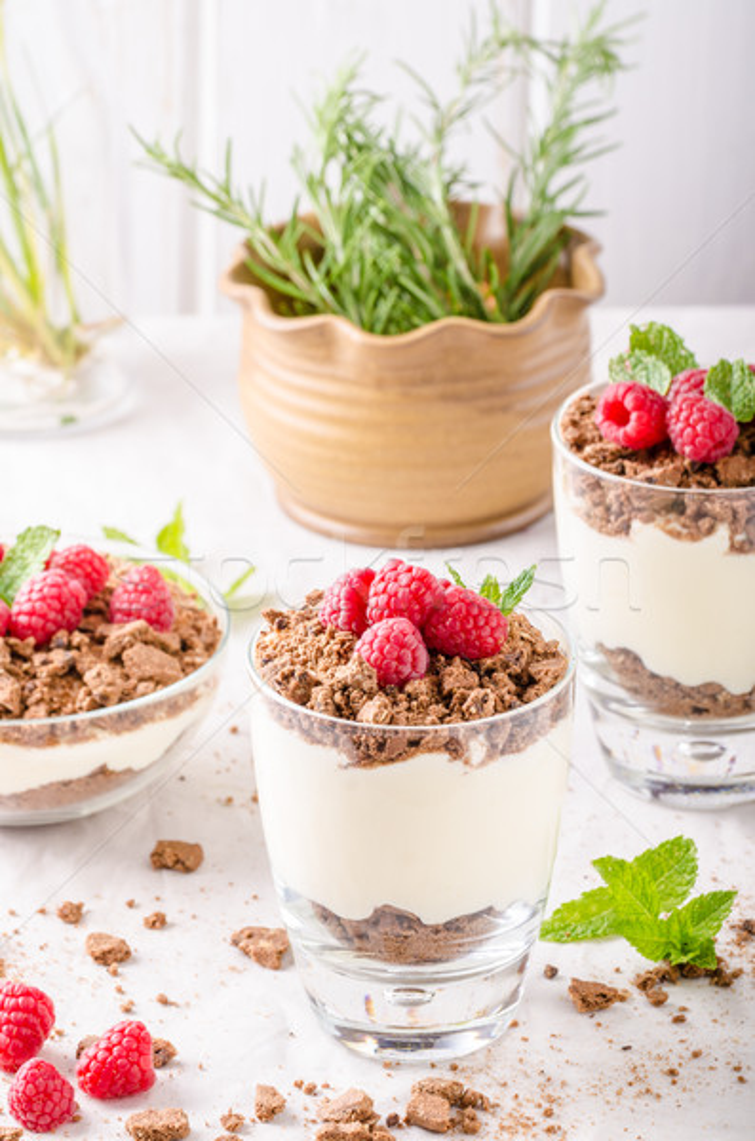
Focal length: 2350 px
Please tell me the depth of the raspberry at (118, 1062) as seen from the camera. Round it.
approx. 23in

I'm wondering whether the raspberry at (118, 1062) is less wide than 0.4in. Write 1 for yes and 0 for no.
0

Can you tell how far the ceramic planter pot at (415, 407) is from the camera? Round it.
approx. 33in

